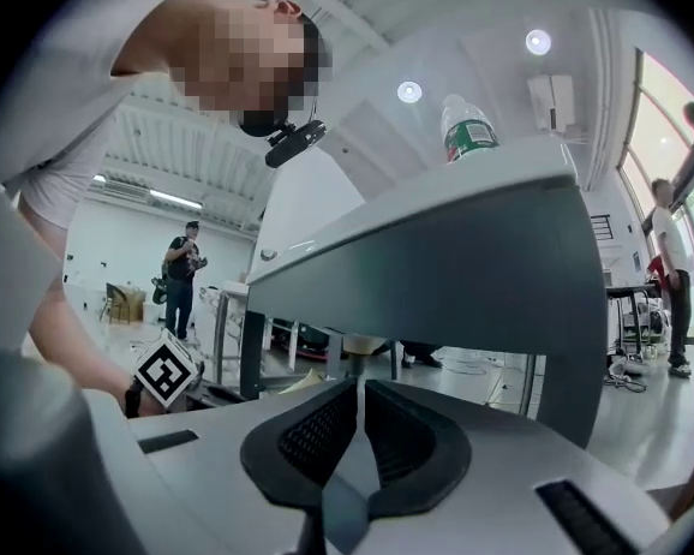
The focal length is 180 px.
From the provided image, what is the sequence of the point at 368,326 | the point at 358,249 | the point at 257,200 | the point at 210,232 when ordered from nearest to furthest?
the point at 368,326 < the point at 358,249 < the point at 257,200 < the point at 210,232

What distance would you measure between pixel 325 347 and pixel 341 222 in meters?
1.355

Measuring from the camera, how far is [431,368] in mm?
1358

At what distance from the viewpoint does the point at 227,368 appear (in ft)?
4.813

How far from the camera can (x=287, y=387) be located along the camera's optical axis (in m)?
0.548

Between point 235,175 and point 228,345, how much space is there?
2.819 meters

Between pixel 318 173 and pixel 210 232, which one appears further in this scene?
pixel 210 232

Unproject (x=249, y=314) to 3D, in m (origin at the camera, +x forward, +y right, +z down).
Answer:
(0.519, -0.301, 0.109)

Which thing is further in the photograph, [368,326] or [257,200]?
[257,200]

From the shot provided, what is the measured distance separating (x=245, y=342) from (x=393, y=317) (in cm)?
55.0

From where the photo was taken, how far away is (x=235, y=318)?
5.394 feet

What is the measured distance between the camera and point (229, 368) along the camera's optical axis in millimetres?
1483

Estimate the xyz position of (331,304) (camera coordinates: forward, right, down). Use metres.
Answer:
(0.168, -0.014, 0.025)

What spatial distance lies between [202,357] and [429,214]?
2038 mm

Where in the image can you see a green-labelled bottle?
(466,125)

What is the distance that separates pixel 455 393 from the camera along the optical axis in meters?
0.803

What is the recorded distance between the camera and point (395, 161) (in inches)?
218.52

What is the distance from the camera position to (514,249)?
2.46 inches
